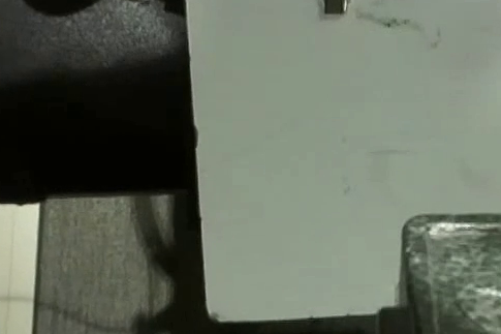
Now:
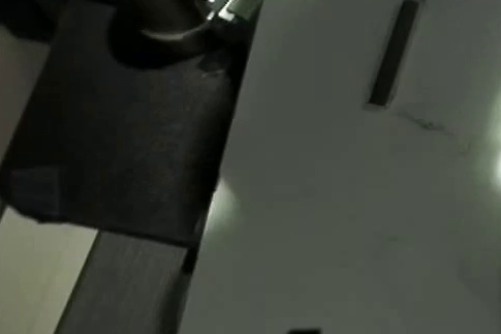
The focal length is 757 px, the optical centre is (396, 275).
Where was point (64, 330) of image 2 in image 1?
[44, 250]
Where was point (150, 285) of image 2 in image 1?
hidden
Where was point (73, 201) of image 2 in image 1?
[41, 173]
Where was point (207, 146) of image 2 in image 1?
[163, 84]
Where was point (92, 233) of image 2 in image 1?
hidden
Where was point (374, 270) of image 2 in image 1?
[378, 186]
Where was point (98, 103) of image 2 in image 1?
[34, 65]
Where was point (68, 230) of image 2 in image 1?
hidden
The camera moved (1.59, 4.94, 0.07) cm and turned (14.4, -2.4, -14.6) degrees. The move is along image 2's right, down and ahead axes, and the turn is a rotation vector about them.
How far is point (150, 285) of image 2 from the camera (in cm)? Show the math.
Match in image 1: hidden, so can't triangulate
Depth ≈ 146.3 cm
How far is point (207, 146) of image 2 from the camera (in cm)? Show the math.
Match in image 1: (163, 84)
Lens distortion: small
With the camera's turn undone = (163, 84) rotated by (-14.4, 2.4, 14.6) degrees = (235, 232)
Parallax in y = 232 - 146 = 86 px
Pixels from centre = 232 - 275 = -43 px
Depth = (focal length * move down - pixels from centre * move ahead) / parallax = (757 * 4.94 - (-43) * 0.07) / 86 = (3739.58 - (-3.01)) / 86 = 3742.59 / 86 = 43.5 cm
